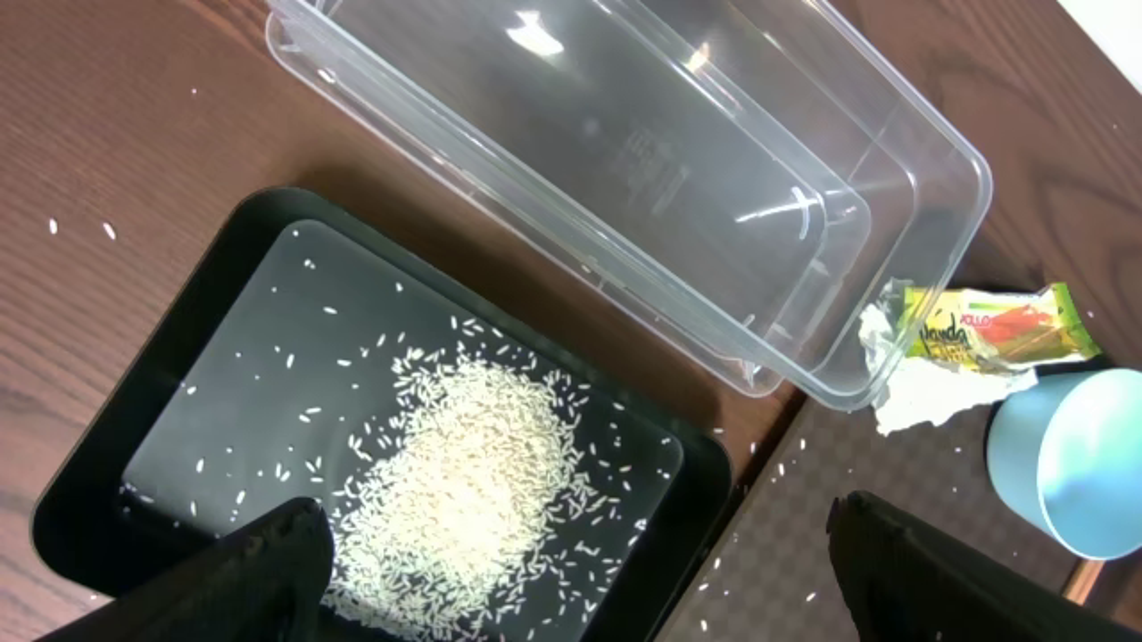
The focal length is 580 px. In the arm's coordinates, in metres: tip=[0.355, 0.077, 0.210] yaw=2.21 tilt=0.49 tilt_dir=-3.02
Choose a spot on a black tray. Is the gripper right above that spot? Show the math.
Black tray: at (298, 259)
Going straight down, the gripper lands at: (465, 372)
Gap right in the picture ≈ -0.080 m
Gap up in the picture ≈ 0.056 m
Picture right, in the arm's axes = (cos(yaw), sin(yaw)) = (cos(2.21), sin(2.21)) = (-0.597, 0.803)
Picture up, in the arm's axes = (-sin(yaw), cos(yaw)) = (-0.803, -0.597)
Move = gap right × picture right + gap up × picture up = -0.080 × (-0.597, 0.803) + 0.056 × (-0.803, -0.597) = (0.003, -0.098) m
New position = tip + move = (0.355, 0.077) + (0.003, -0.098) = (0.358, -0.021) m
Length of the move = √(0.003² + (-0.098)²) = 0.098 m
Lined up (within 0.02 m)? 0.098 ≥ 0.02, so no
